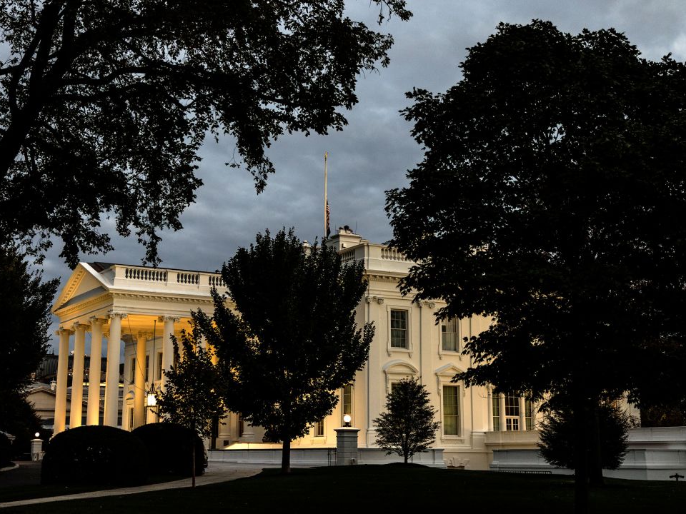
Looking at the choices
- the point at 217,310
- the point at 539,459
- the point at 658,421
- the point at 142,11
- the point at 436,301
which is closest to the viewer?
the point at 142,11

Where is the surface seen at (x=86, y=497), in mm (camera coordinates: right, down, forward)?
(-5955, 5591, 19807)

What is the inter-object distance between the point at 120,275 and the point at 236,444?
12369 mm

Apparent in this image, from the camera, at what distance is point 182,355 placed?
103 feet

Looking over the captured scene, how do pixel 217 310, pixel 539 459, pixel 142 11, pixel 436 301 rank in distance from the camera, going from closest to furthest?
pixel 142 11
pixel 217 310
pixel 539 459
pixel 436 301

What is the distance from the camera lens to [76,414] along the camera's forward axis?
5318 cm

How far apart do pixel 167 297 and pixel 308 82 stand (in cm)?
3688

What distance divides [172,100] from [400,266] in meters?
31.5

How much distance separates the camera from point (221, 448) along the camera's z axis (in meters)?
50.0

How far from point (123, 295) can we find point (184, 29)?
37608 mm

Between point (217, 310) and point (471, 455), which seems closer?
point (217, 310)

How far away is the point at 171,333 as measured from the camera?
169 feet

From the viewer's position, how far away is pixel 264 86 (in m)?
16.4

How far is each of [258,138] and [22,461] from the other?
131 feet

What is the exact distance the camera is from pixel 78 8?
53.4ft

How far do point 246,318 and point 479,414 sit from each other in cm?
2310

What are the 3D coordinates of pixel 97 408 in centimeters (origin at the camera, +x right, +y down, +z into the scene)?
(-1528, 945, 5320)

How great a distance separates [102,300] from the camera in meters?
52.5

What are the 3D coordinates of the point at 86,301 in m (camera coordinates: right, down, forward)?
(-16.32, 2.84, 54.28)

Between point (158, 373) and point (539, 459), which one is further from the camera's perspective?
point (158, 373)

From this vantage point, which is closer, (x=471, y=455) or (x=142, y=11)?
(x=142, y=11)

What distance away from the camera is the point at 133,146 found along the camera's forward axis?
59.6ft

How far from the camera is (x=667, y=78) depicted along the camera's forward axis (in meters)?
17.1
